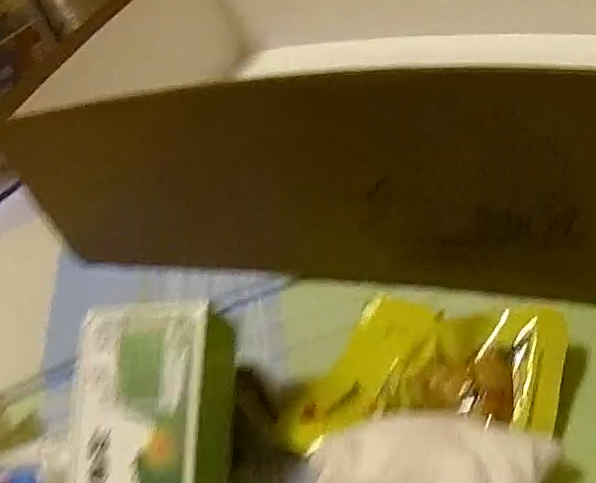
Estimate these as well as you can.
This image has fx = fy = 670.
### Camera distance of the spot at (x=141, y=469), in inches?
9.1

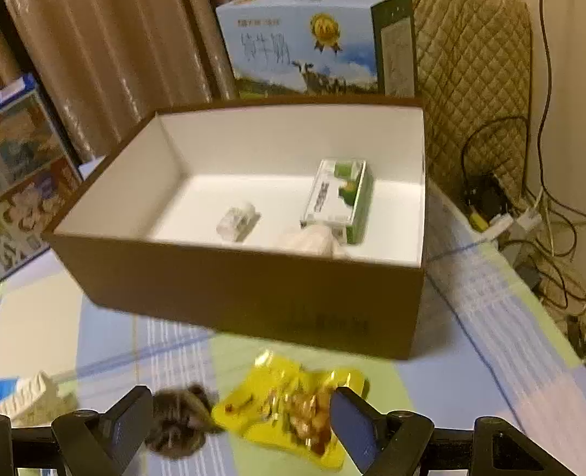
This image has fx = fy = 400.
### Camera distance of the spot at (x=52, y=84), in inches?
50.7

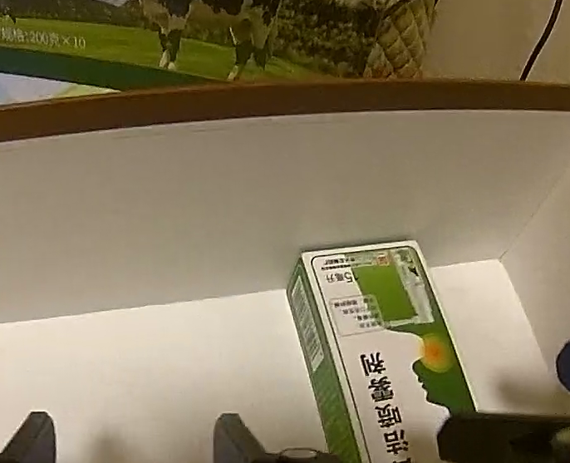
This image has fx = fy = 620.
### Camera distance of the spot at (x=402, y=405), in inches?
8.8

